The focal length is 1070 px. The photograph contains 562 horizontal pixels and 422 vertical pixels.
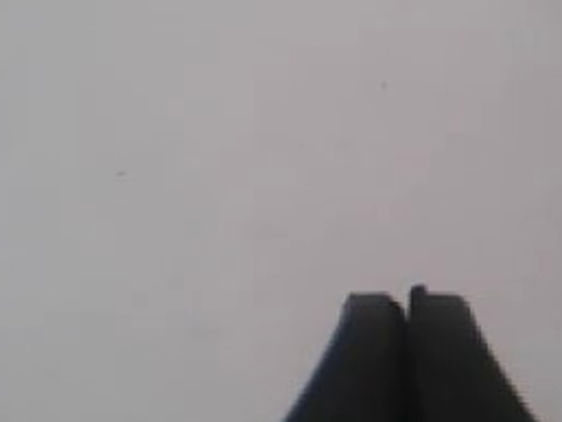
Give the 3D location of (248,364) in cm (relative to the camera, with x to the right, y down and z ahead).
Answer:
(-0.8, 3.8, 28.1)

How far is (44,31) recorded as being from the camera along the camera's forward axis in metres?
0.39

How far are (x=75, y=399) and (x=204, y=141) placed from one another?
0.09 meters

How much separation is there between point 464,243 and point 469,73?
0.07m

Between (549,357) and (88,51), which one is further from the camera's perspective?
(88,51)

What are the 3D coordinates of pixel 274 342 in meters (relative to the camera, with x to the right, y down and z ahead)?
(-0.001, 0.033, 0.284)

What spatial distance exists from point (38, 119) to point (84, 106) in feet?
0.05

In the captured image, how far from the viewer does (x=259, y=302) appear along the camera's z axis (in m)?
0.29

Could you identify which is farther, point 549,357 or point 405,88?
point 405,88

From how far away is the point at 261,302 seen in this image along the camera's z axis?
0.29 m

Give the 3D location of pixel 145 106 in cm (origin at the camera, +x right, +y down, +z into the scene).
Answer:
(-4.4, -3.4, 35.4)

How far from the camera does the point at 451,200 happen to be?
0.31m

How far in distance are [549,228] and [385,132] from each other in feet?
0.20

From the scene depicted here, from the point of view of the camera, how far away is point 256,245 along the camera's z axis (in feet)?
1.01

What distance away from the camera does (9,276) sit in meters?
0.31

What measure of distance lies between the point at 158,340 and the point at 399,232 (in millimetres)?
71

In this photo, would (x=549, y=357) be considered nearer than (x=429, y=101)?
Yes

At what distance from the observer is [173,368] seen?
0.28 metres

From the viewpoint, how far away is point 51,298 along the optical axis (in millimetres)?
305

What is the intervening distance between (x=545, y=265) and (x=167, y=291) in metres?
0.10

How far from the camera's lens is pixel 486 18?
36.3 centimetres
